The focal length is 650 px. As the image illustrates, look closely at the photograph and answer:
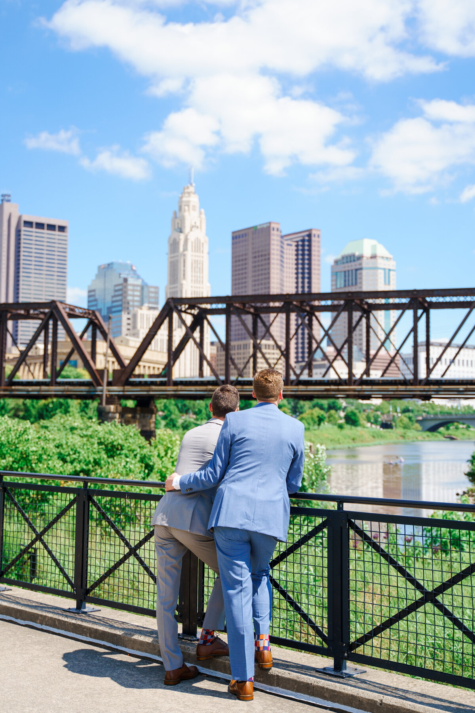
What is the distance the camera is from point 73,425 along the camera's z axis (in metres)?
34.5

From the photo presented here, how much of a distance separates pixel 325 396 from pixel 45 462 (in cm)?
1314

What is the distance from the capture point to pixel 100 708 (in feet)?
14.9

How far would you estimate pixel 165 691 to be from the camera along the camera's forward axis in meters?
4.89

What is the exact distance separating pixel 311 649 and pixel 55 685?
6.53 feet

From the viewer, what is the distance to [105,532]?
714 cm

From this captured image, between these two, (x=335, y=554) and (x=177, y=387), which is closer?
(x=335, y=554)

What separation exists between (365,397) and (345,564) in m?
25.5

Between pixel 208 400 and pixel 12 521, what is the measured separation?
4119 centimetres

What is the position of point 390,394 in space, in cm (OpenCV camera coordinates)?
(683, 170, 2891)

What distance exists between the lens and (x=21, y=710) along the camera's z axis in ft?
14.7

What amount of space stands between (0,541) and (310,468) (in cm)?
2560

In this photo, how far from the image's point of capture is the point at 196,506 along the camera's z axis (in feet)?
16.3

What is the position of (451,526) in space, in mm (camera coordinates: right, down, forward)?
(1454, 1157, 4410)

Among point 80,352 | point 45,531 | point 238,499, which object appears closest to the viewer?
point 238,499

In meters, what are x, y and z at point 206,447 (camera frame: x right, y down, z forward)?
(-0.24, 0.70, 5.02)

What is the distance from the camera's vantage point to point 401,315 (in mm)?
27953

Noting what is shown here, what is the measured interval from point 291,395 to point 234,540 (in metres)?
24.7

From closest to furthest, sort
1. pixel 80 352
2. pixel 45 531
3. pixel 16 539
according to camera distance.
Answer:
pixel 45 531, pixel 16 539, pixel 80 352

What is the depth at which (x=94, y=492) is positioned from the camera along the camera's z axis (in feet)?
21.3

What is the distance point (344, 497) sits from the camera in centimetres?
492

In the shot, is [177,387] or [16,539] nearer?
[16,539]
